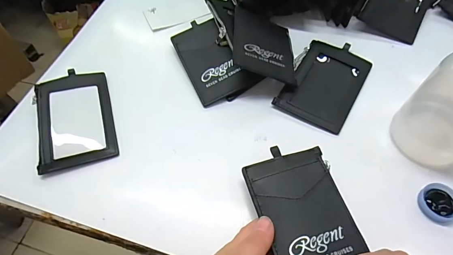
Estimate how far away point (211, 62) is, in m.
0.353
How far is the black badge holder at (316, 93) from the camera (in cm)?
33.6
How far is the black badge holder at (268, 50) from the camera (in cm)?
34.6
